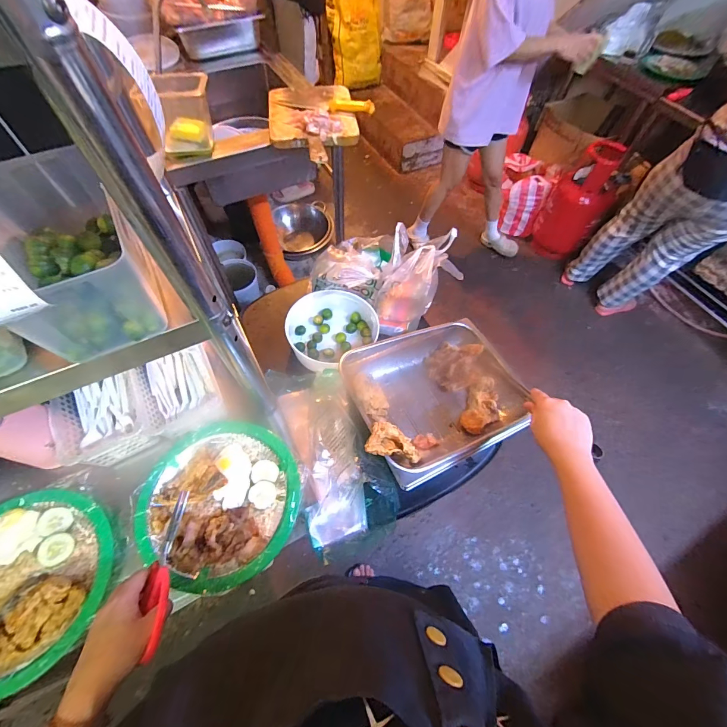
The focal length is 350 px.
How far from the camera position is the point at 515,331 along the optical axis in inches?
72.71

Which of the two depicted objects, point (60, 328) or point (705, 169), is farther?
point (705, 169)

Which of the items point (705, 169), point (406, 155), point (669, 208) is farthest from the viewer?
point (406, 155)

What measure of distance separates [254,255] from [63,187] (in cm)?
145.2

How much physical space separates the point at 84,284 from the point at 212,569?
0.43 meters

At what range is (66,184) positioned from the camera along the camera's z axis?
0.44m

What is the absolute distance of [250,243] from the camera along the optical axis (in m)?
1.82

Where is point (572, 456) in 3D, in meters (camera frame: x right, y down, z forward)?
(0.274, 0.121, 0.453)

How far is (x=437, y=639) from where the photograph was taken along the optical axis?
26.0 cm

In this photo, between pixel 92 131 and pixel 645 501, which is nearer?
pixel 92 131

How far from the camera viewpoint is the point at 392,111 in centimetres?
225.4

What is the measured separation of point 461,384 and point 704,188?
1262 mm

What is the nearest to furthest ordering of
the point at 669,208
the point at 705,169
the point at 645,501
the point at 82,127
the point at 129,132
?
the point at 82,127 → the point at 129,132 → the point at 705,169 → the point at 669,208 → the point at 645,501

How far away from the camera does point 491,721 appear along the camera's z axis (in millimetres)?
211

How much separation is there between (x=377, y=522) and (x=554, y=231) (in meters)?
1.84

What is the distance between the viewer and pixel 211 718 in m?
0.22

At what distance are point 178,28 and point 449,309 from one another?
5.008 ft

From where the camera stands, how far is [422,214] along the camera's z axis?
6.053 feet

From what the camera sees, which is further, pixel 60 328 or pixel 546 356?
pixel 546 356

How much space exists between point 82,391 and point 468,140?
154.1cm

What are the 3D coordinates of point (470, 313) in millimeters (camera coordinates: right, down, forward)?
(572, -266, 1851)

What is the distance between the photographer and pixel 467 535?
4.209ft

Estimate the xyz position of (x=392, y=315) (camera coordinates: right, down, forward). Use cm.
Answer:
(7.0, -11.4, 82.0)
